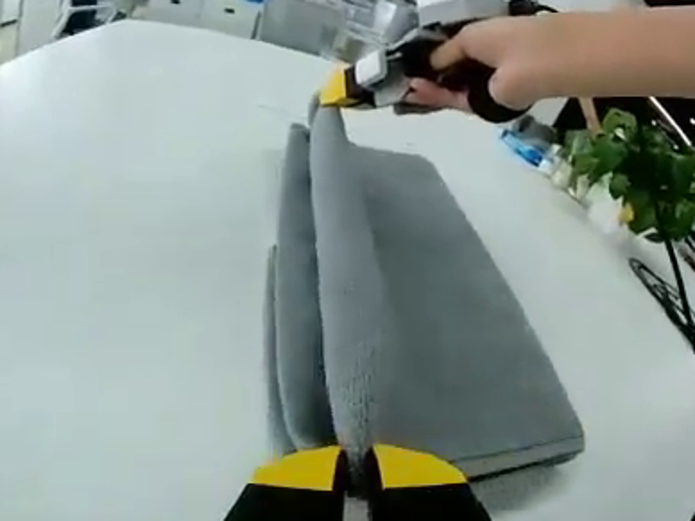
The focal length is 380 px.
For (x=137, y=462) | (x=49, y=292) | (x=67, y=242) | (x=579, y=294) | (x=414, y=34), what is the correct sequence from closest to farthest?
1. (x=137, y=462)
2. (x=49, y=292)
3. (x=67, y=242)
4. (x=414, y=34)
5. (x=579, y=294)

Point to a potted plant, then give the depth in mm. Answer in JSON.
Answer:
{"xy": [636, 179], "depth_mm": 595}

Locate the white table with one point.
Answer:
(27,251)

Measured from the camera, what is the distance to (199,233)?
232 millimetres

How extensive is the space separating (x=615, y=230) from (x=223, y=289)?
2.716 feet

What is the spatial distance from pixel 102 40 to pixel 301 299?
2.410 ft

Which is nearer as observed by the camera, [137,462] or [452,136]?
[137,462]

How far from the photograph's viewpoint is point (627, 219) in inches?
24.97

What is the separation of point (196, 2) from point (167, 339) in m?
2.706

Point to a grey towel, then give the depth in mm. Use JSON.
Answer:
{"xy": [429, 323], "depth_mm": 211}

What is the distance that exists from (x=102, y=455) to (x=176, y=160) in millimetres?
243

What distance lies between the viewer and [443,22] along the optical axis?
0.728ft

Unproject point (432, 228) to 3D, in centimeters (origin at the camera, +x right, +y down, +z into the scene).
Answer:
(6.8, -2.6, 29.8)

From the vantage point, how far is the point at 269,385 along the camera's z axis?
0.555ft

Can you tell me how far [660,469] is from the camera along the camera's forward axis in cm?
20.2

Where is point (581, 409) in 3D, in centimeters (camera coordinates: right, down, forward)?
(17.6, 11.2, 23.2)

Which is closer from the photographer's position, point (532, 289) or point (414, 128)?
point (532, 289)

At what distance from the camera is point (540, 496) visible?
16.2cm

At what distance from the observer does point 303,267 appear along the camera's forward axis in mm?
203

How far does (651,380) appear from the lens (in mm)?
304
